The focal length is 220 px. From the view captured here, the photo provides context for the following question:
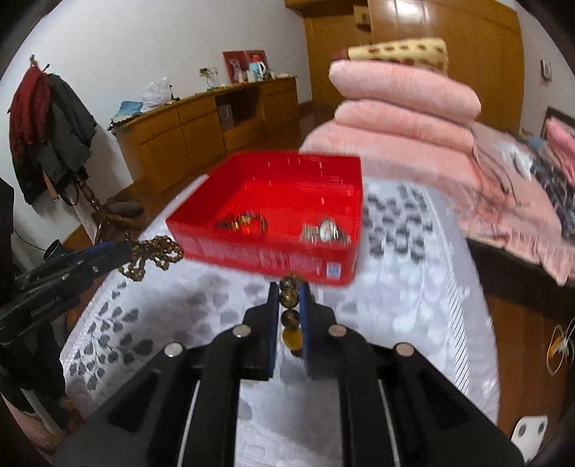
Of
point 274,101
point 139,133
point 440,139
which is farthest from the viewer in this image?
point 274,101

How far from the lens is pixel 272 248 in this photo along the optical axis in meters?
0.23

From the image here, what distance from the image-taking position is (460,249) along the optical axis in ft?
0.84

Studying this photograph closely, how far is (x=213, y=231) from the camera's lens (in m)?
0.24

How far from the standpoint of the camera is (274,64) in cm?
249.6

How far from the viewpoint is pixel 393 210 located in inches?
13.38

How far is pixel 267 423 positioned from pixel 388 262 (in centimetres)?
23.3

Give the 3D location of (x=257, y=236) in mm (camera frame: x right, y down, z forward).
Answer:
(-33, 1, 225)

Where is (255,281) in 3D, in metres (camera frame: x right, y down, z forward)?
(-0.041, 0.057, 0.265)

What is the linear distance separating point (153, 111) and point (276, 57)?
7.631 feet

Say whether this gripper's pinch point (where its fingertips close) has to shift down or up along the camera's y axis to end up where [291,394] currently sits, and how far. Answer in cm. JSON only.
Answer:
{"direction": "down", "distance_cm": 10.8}

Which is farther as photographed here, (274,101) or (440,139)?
(274,101)

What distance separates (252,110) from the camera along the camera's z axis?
6.880 feet

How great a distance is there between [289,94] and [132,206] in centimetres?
219.2

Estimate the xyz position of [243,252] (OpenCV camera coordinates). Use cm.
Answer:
(-5.3, 1.9, 24.9)

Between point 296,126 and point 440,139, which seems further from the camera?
point 296,126

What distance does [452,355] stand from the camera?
15.6 cm

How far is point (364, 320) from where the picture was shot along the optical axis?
0.21 m

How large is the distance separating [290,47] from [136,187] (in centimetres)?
309.2

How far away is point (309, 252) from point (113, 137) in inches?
78.68

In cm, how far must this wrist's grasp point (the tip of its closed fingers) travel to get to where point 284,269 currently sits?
12.1

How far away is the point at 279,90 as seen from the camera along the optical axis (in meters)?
2.17

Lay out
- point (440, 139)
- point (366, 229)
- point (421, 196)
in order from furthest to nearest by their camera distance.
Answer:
point (440, 139), point (421, 196), point (366, 229)

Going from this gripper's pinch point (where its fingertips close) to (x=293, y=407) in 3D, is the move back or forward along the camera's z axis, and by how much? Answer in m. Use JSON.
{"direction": "forward", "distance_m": 0.023}

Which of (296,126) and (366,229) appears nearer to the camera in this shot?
(366,229)

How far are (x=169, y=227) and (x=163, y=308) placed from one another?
0.11m

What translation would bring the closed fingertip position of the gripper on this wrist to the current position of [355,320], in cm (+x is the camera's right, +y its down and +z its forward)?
(6.9, 5.2, 8.3)
